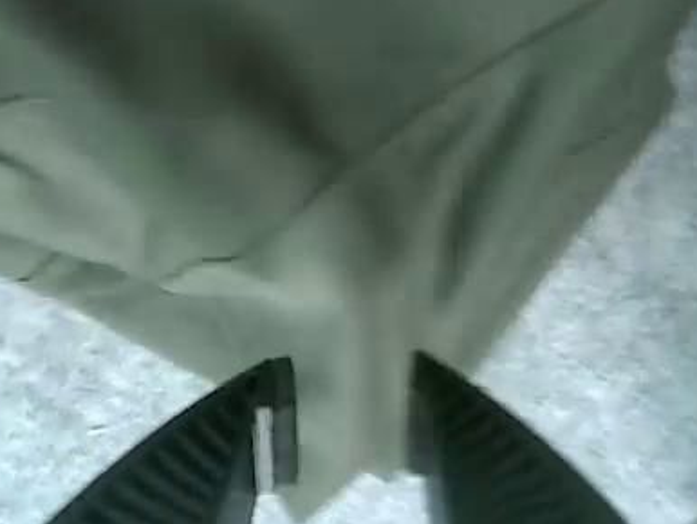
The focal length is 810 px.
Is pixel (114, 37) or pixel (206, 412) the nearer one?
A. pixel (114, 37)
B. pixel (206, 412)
B
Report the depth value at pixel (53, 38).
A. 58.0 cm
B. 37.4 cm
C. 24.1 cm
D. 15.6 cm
D
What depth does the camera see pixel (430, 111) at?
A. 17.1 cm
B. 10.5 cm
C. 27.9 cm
A
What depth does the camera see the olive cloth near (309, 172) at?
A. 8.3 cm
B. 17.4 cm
B
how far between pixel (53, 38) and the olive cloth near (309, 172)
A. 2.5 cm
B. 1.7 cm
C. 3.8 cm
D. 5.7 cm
D
